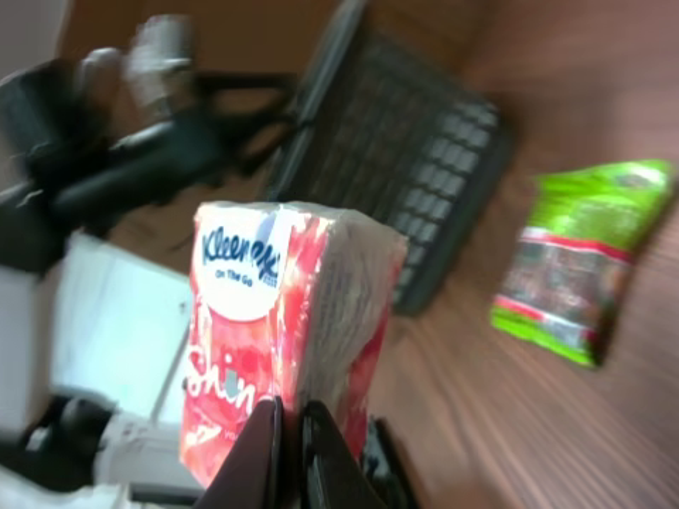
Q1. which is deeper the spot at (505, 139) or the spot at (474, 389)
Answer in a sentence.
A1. Checking the spot at (505, 139) against the spot at (474, 389), the farther from the camera turns out to be the spot at (505, 139).

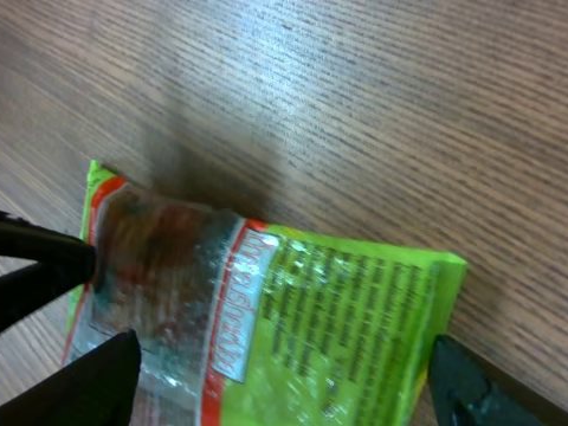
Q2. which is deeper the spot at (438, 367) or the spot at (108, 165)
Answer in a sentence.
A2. Checking the spot at (438, 367) against the spot at (108, 165), the farther from the camera turns out to be the spot at (108, 165).

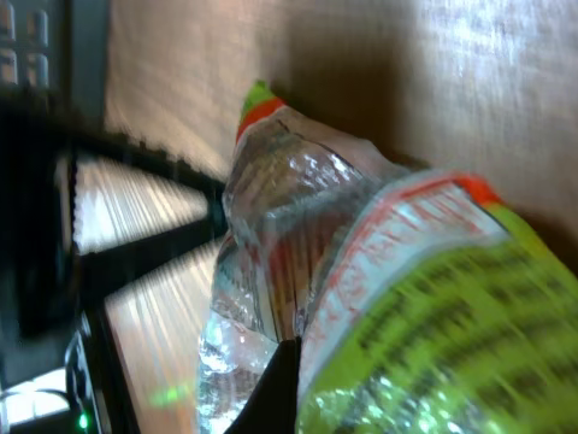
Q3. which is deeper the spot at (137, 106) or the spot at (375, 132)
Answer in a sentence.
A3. Checking the spot at (137, 106) against the spot at (375, 132), the farther from the camera turns out to be the spot at (137, 106).

